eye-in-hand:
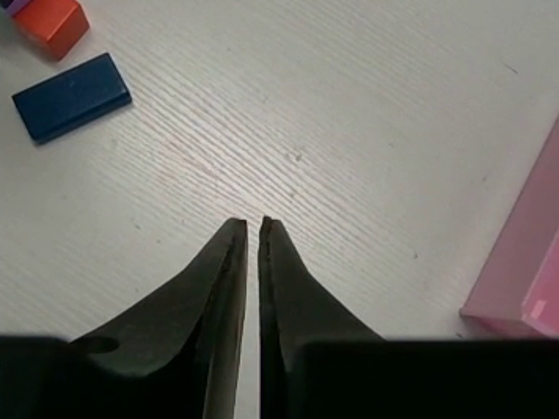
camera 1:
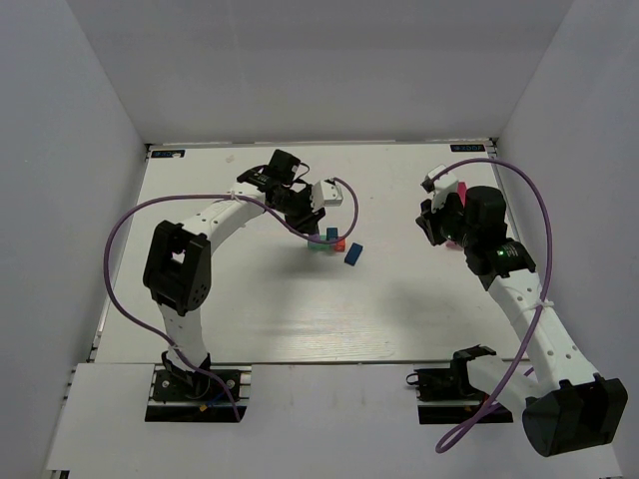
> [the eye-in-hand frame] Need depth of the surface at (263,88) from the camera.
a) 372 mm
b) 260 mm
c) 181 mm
a
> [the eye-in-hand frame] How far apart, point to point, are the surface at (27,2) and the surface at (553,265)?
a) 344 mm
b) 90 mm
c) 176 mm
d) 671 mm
a
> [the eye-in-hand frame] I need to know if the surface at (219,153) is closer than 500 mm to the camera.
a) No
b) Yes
b
